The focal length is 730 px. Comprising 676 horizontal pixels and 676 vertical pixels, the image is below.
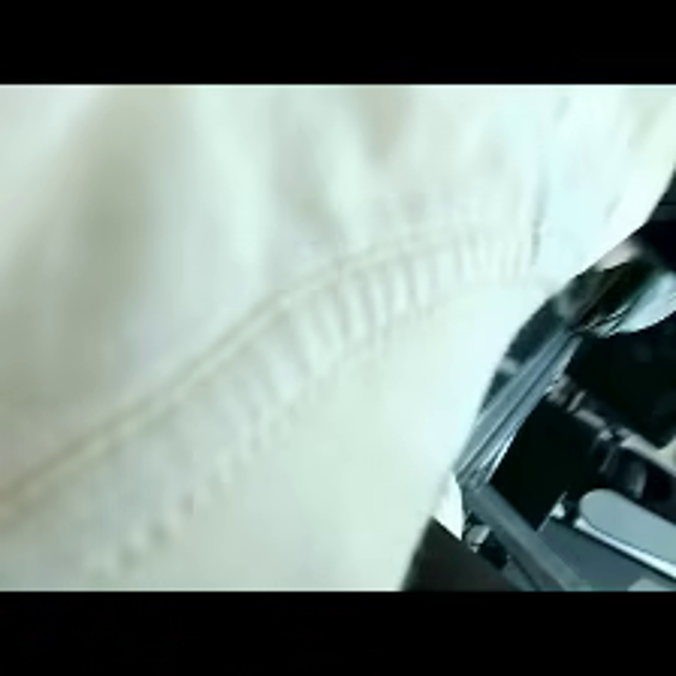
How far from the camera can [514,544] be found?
0.585 meters

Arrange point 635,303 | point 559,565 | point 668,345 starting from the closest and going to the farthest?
point 559,565
point 635,303
point 668,345

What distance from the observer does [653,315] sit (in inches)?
37.42

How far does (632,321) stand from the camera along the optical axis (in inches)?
37.18

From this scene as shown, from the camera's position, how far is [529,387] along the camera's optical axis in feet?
2.523

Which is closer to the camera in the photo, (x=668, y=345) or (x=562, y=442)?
(x=562, y=442)

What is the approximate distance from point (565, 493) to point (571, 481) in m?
0.015

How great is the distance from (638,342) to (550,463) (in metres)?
1.024

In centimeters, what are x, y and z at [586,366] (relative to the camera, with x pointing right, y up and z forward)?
(63.8, -4.1, 169.9)

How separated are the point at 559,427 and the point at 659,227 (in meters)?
0.273

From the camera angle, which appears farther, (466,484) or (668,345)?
(668,345)

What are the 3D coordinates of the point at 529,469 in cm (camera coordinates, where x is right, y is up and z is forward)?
(22.3, -12.5, 75.3)

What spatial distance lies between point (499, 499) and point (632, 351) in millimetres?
1163

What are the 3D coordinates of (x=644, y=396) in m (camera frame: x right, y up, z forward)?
(0.744, -0.108, 1.638)

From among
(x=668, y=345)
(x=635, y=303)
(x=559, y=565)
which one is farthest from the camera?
(x=668, y=345)

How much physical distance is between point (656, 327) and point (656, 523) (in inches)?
40.74

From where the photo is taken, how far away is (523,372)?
2.511ft

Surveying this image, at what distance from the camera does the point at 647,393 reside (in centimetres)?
163.2

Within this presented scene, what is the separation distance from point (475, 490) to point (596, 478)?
0.581 feet

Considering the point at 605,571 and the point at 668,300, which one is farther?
the point at 605,571

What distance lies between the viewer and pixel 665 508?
695 millimetres

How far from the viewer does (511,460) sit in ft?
2.503

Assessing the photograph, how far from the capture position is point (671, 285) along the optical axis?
2.902 feet
